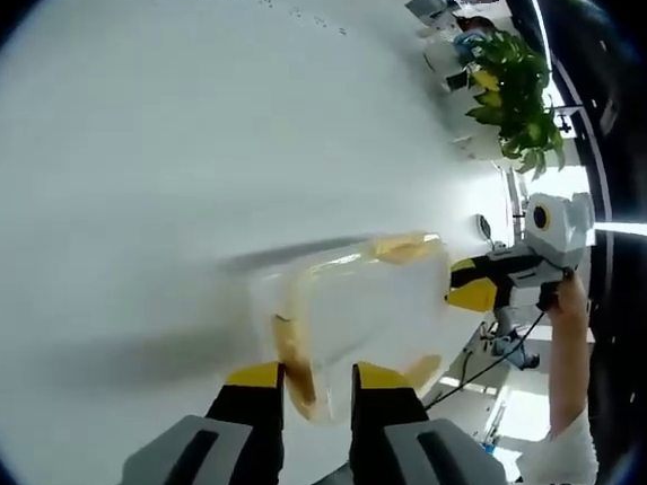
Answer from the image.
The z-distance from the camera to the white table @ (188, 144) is fourteen centimetres.
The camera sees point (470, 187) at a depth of fifty-two centimetres.
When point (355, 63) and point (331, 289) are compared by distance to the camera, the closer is point (331, 289).
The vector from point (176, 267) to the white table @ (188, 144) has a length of nine centimetres.
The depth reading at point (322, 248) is twenty-one centimetres.
